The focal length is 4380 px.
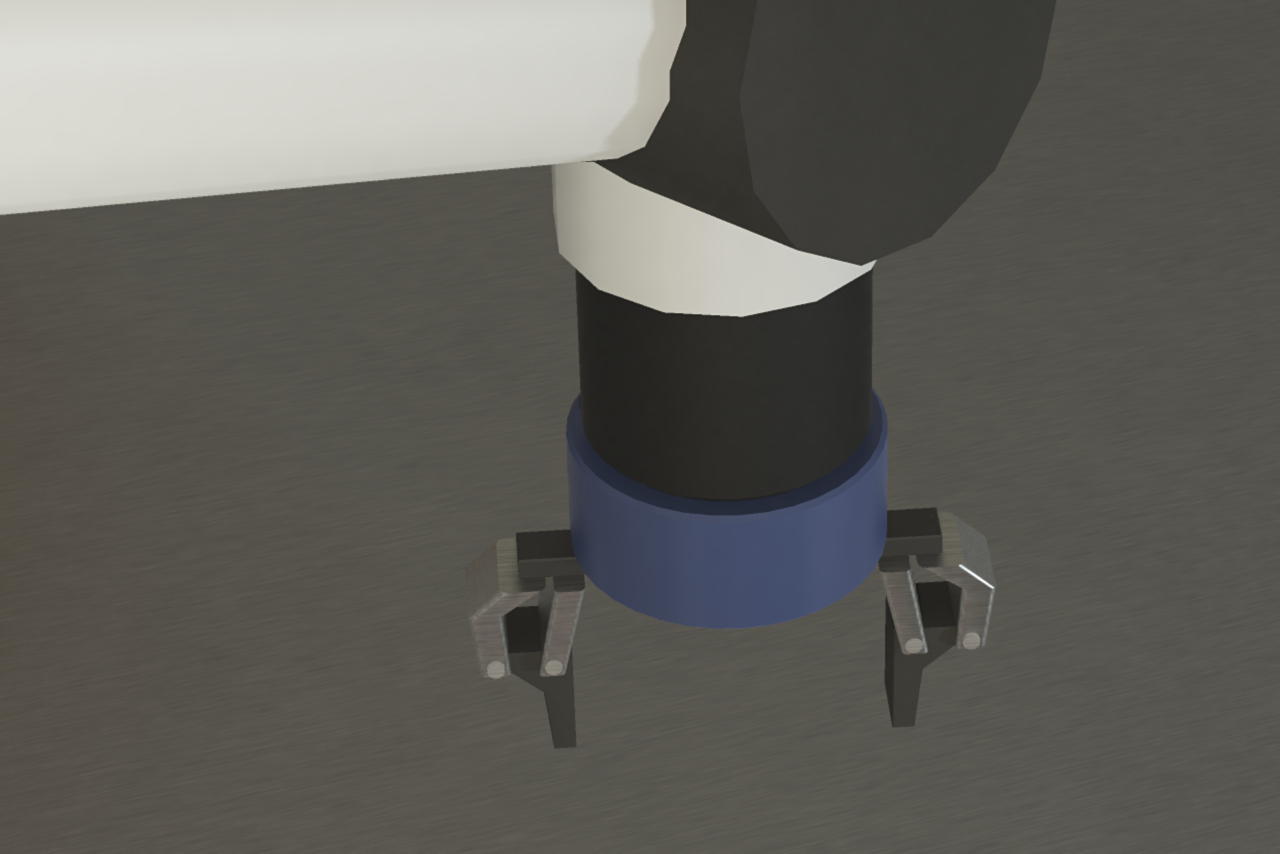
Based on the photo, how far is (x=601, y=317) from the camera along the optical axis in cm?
106.2

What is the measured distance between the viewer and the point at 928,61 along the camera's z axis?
1.001 m

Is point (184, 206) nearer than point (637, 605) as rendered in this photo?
No

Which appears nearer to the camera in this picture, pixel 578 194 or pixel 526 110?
pixel 526 110

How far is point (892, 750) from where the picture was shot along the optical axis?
1.870m

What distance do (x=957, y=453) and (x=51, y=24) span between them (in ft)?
4.316

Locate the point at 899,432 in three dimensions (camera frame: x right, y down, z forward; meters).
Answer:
(0.127, 0.003, 2.151)

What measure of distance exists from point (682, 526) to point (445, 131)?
0.173m

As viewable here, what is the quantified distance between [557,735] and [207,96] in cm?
31.5

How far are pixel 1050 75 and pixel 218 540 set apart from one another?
2.488 ft

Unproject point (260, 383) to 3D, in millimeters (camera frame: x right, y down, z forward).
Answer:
(-190, -22, 2186)

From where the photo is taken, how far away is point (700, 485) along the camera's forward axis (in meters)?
1.073

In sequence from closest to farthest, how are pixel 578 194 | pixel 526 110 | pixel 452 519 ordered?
pixel 526 110, pixel 578 194, pixel 452 519

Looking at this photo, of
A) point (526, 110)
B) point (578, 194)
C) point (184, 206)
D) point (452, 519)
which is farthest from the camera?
point (184, 206)

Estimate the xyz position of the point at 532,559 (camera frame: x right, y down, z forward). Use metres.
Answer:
(-0.027, 0.034, 1.120)

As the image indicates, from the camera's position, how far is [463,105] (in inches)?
36.68

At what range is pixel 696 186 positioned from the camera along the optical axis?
3.260ft

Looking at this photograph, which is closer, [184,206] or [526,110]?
[526,110]

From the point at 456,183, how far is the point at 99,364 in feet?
0.979

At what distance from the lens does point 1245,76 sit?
102.28 inches

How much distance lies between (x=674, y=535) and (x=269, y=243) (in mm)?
1288

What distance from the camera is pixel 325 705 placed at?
74.59 inches

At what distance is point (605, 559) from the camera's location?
109.9cm
